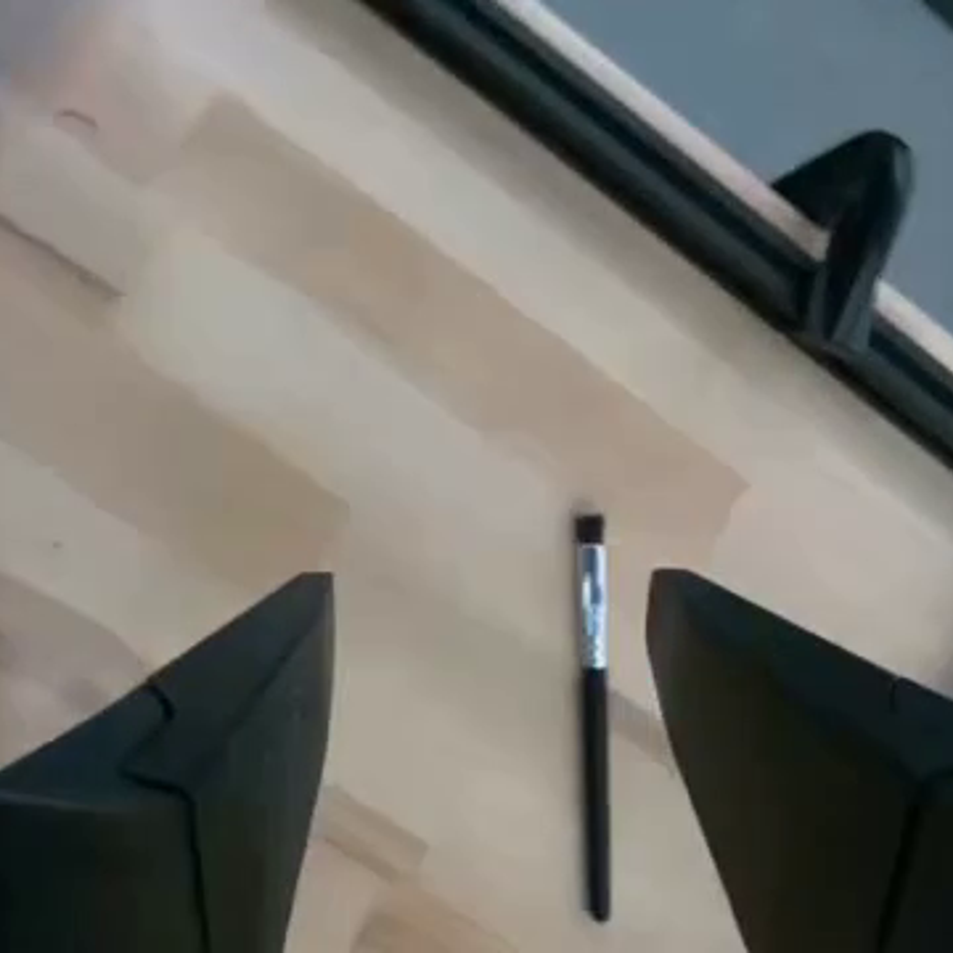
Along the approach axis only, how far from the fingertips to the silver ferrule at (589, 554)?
17.4 cm
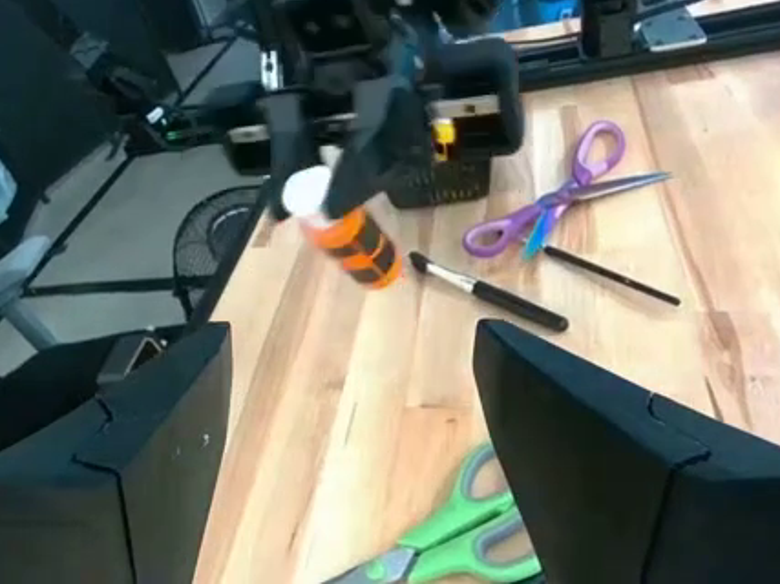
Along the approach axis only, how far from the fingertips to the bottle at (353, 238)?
19.9 cm
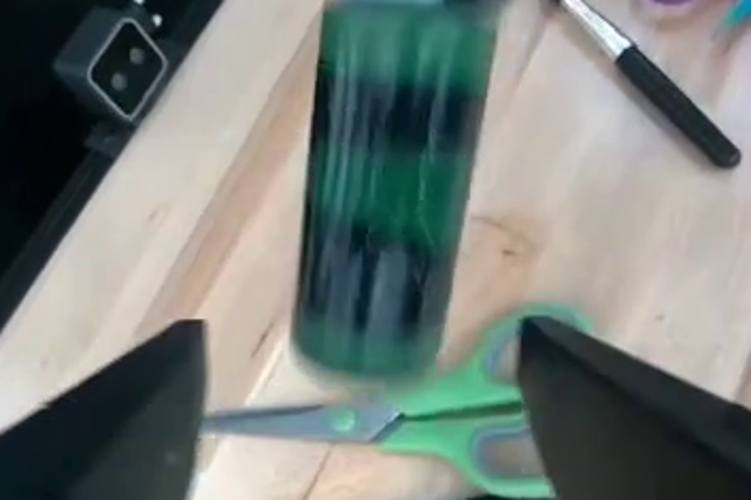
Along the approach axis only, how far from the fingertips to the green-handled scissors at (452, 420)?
13.5 cm
